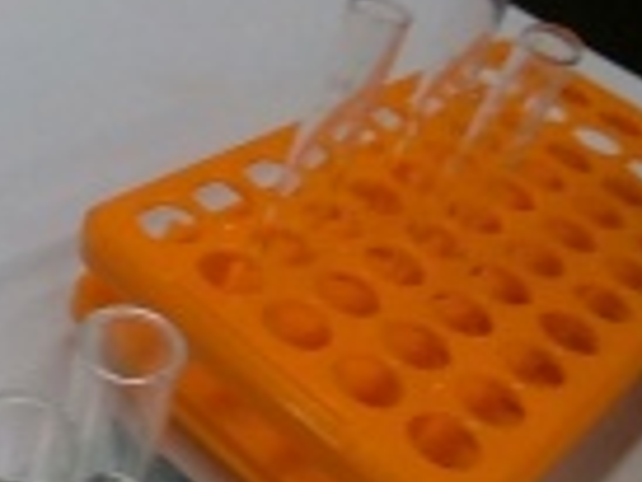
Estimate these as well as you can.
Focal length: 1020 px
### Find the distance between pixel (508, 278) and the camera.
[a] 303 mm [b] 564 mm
a

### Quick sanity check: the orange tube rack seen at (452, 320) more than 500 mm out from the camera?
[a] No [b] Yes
a

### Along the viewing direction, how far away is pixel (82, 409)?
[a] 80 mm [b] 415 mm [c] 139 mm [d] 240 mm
c

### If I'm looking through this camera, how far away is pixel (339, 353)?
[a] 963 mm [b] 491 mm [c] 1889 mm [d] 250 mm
d

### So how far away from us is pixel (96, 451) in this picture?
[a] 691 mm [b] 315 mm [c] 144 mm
c

